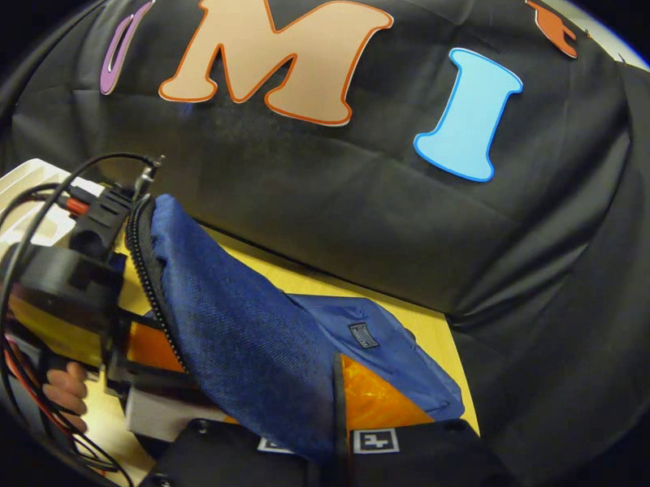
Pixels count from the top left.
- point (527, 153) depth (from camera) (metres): 0.384
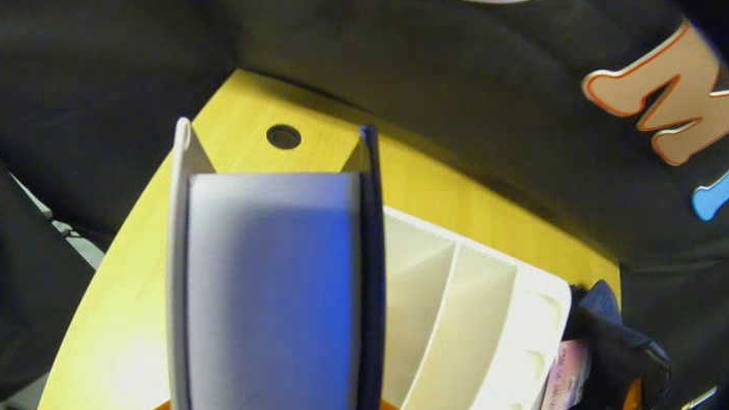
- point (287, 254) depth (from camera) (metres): 0.075
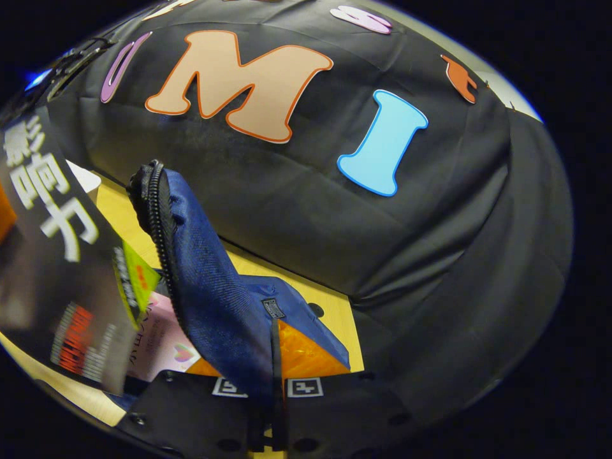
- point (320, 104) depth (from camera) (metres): 0.383
